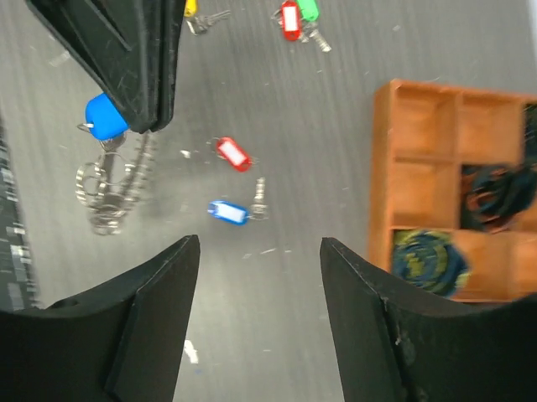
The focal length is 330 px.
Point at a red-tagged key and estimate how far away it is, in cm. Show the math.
Pixel: (232, 154)
Edge pixels: (218, 139), (248, 169)
Size in pixels = √((248 - 218)² + (169 - 139)²) = 42 px
Real size ≈ 5.0 cm
Depth = focal length × real size / size in pixels = 330 × 5.0 / 42 = 39.3 cm
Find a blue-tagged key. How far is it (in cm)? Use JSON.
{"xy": [104, 117], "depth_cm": 16.8}
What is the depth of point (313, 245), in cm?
41.4
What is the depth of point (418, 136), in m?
0.43
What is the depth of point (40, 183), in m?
0.37
